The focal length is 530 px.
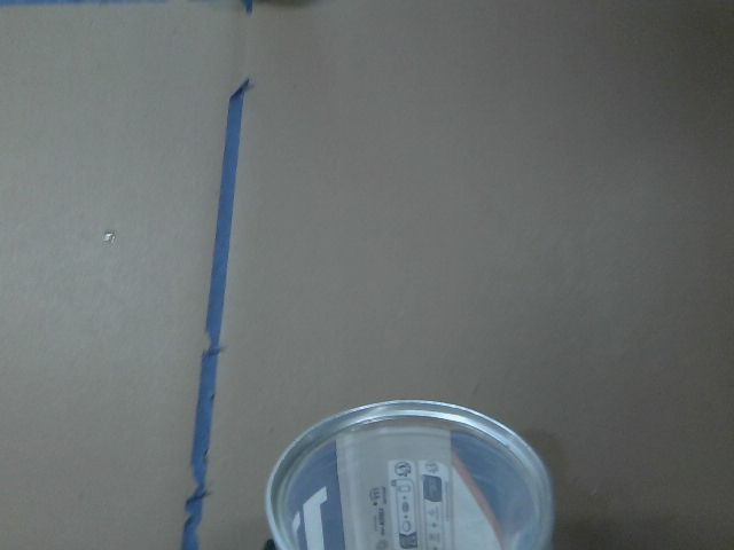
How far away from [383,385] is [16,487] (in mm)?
231

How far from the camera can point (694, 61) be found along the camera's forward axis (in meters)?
0.374

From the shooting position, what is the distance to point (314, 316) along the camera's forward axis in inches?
13.42

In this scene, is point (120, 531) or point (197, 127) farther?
point (197, 127)

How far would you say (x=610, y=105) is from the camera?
36.9cm

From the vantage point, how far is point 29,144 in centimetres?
38.4

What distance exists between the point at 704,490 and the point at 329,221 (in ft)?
0.905

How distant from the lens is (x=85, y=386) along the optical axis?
336 millimetres

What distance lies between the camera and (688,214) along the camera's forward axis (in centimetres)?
34.6

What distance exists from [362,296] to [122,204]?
0.180 meters

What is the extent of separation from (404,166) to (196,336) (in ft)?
0.582

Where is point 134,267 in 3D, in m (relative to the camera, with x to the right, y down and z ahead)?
(-0.155, -0.007, 0.355)

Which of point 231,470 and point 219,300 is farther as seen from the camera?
point 219,300

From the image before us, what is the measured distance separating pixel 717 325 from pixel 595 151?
13.4 centimetres

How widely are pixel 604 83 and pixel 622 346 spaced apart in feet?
0.608

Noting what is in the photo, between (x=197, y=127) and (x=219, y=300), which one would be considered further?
(x=197, y=127)

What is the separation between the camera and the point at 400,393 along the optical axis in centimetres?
32.6

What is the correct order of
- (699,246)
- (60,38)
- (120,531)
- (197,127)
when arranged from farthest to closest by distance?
(60,38), (197,127), (699,246), (120,531)

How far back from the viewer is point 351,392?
1.073 feet

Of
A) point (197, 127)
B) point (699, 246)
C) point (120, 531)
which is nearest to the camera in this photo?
point (120, 531)

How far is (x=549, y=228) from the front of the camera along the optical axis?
0.348m

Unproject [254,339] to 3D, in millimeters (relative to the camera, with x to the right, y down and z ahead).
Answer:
(-72, 39, 339)

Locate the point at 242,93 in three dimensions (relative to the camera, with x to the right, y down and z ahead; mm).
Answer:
(-91, -134, 386)
